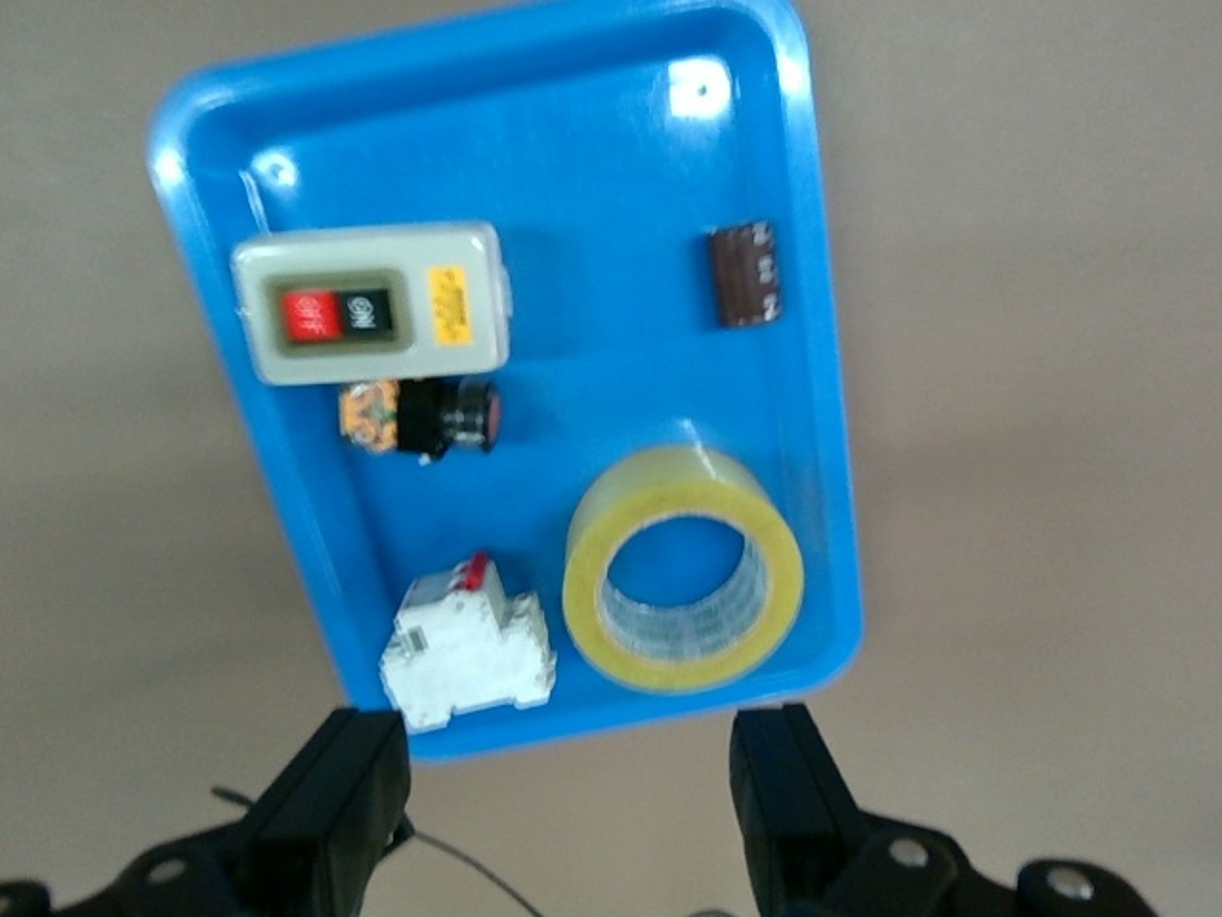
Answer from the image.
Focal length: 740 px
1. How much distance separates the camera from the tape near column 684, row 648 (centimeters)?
around 36.7 centimeters
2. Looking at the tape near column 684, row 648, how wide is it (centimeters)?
around 10.9 centimeters
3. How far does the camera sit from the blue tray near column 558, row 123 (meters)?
around 0.316 meters
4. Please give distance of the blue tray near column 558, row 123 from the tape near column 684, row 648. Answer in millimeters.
around 250 millimeters
